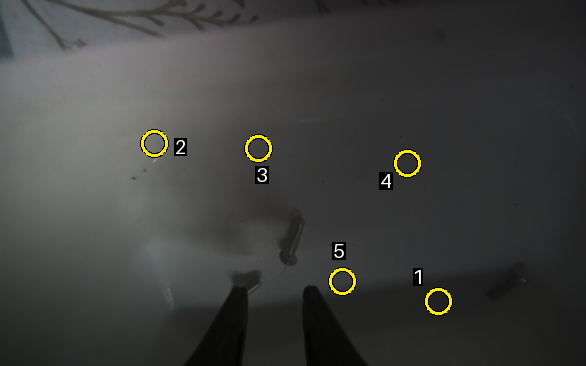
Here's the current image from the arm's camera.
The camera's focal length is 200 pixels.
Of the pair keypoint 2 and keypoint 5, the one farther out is keypoint 5.
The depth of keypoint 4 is 9.3 cm.
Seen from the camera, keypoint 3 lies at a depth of 8.8 cm.
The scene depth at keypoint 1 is 12.0 cm.
